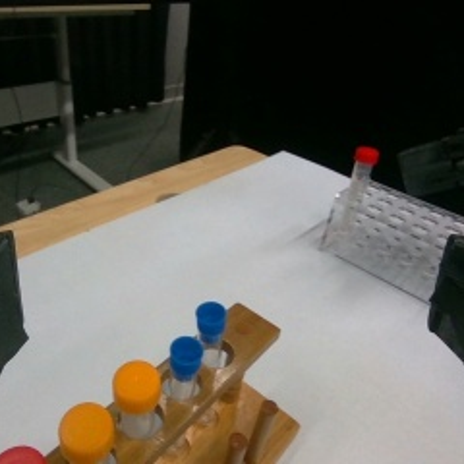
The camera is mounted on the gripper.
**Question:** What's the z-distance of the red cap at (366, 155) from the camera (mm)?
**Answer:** 421 millimetres, roughly.

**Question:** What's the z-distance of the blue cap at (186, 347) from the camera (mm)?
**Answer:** 203 millimetres, roughly.

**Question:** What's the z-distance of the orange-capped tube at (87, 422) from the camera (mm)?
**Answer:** 163 millimetres, roughly.

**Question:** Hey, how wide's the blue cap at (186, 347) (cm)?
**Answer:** About 1.5 centimetres, judging by the image.

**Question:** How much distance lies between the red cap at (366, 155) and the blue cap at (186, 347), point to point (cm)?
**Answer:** I get 31.4 centimetres.

